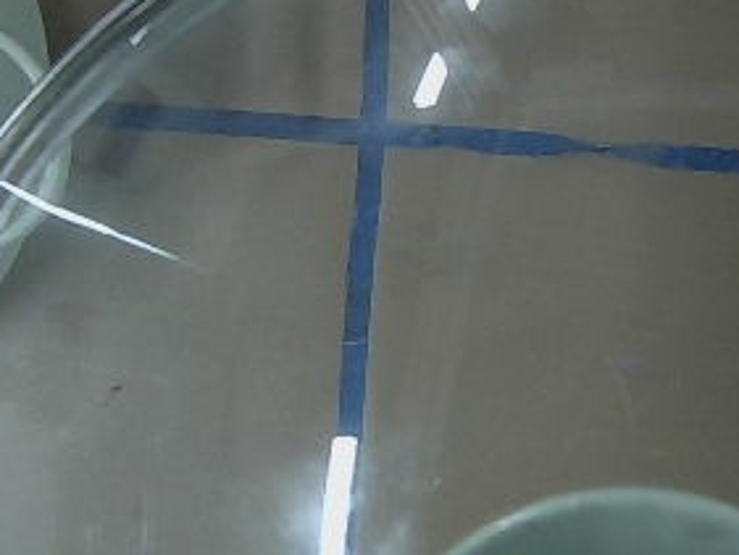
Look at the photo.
- Depth to pixel (72, 482), please. (in cm) Answer in JSON.
- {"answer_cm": 44.5}
- How far is pixel (703, 182) located from pixel (685, 211)? (in cm) Answer in JSON.
- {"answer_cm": 1.4}
- Pixel (685, 330) is how far from pixel (143, 164)? (in cm) Answer in JSON.
- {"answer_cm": 22.0}
- Tell me if pixel (727, 185) is nearer to the camera than 20 cm. Answer in JSON.
- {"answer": false}
- Say the depth of pixel (143, 382). (in cm) Answer in JSON.
- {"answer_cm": 48.4}
- Camera-to-pixel (685, 211) range? (in cm) Answer in JSON.
- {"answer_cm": 47.8}
